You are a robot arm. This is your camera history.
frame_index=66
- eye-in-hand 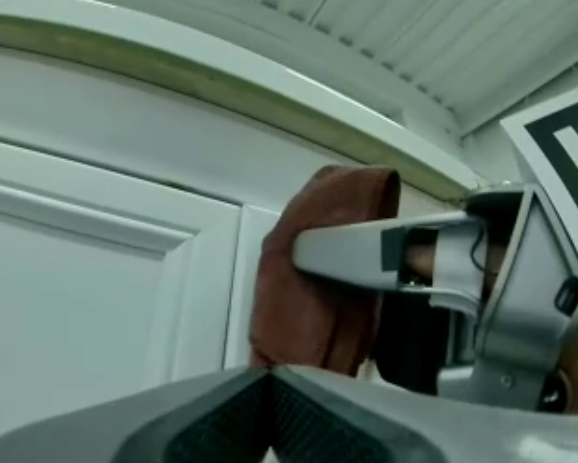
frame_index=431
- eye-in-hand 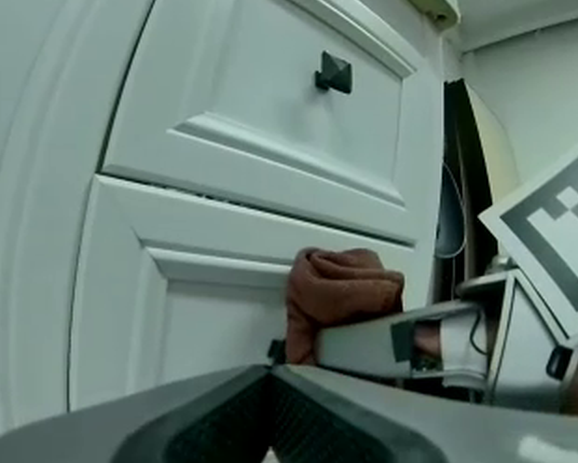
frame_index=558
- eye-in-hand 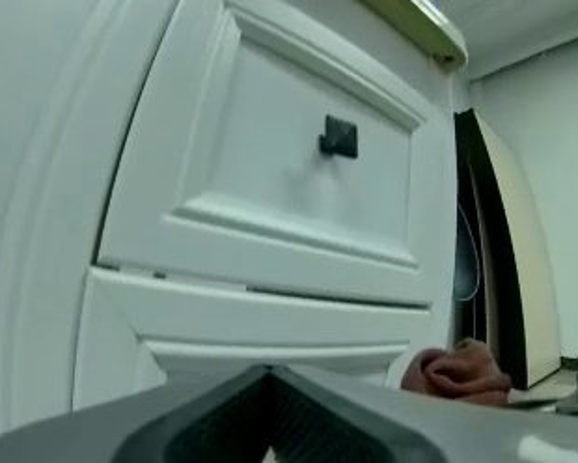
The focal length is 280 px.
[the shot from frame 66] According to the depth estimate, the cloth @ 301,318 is 6.4 in from the camera.
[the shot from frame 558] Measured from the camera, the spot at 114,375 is 4.9 in away.
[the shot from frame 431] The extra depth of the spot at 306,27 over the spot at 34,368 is 3.7 in.
